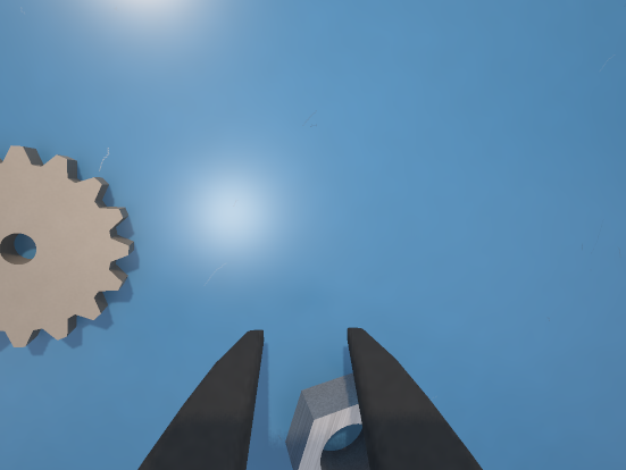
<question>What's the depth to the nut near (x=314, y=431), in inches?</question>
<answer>4.6in</answer>
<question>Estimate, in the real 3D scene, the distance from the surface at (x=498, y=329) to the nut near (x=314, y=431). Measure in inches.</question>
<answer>3.2in</answer>
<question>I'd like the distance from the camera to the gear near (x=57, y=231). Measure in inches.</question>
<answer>4.0in</answer>
